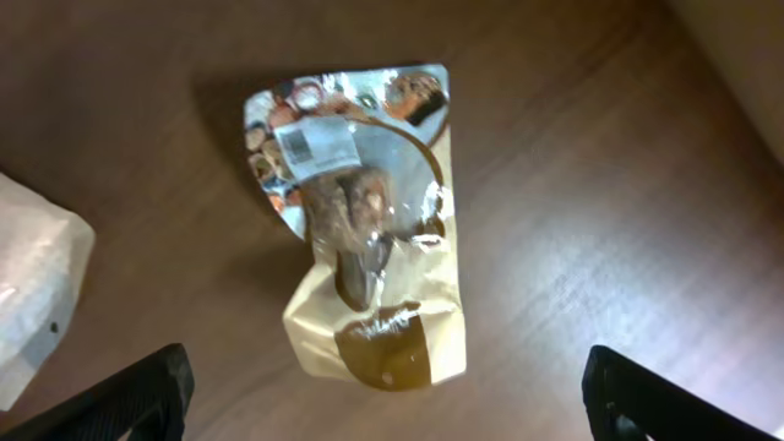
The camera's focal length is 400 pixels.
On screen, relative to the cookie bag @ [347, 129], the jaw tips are lower.
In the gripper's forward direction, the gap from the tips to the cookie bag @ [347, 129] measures 20 cm.
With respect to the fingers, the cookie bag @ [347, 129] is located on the left.
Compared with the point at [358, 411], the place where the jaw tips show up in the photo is higher.
